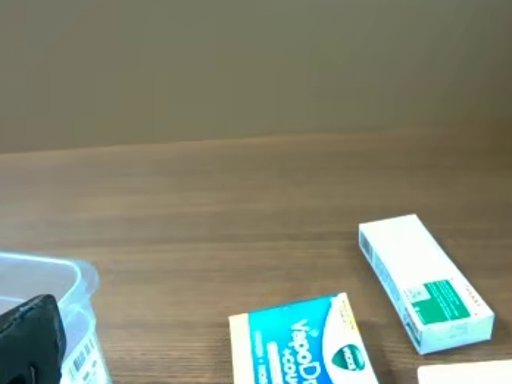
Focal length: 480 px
Q: The gripper needs to line up with the blue box at [302, 353]; what side-to-side move does that take?
A: 2 mm left.
Q: Give the along-axis distance from the fingertip plane to the blue box at [302, 353].
A: Approx. 133 mm.
